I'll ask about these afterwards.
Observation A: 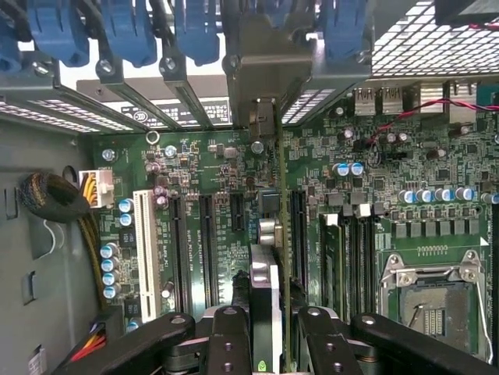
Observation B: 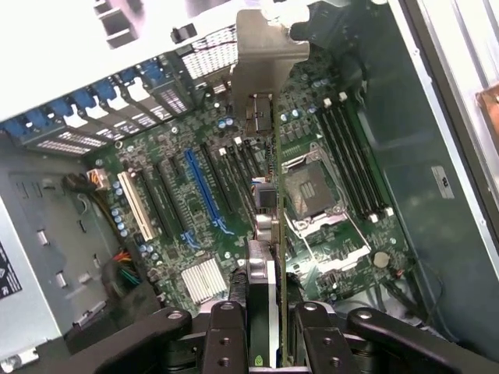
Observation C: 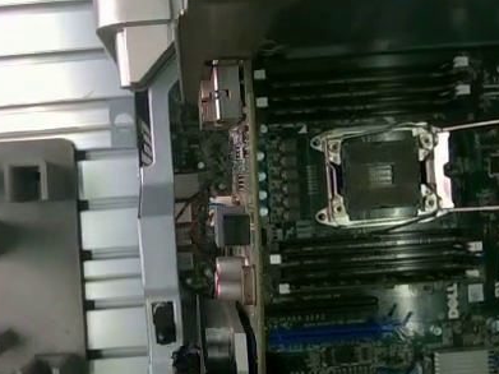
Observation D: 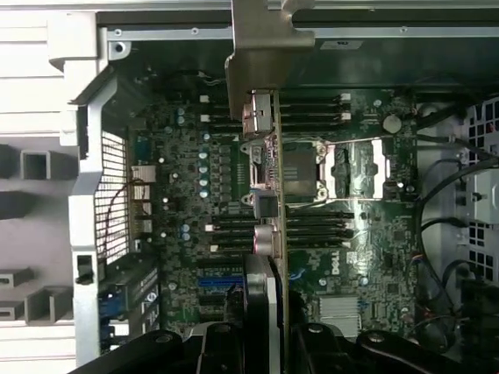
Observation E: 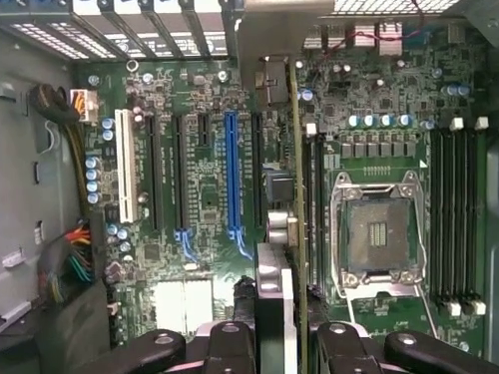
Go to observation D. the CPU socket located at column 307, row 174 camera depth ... 0.374 m
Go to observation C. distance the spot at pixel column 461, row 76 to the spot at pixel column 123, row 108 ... 0.255 m
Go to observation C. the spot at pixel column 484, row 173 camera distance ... 0.397 m
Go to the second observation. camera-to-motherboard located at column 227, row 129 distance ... 0.372 m
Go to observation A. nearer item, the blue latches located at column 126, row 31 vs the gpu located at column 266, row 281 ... the blue latches
